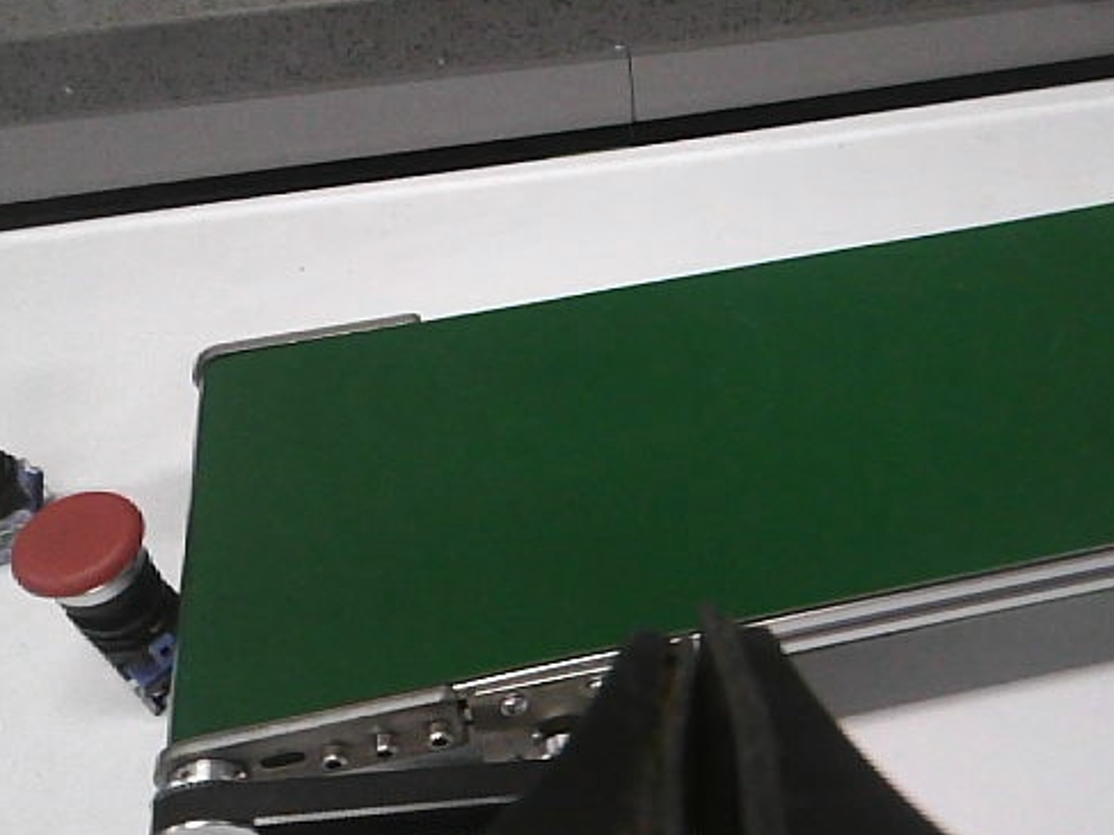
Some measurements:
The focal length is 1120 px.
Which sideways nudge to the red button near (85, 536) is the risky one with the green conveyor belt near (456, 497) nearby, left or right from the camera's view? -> right
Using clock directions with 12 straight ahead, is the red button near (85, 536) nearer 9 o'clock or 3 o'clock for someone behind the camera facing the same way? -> 9 o'clock
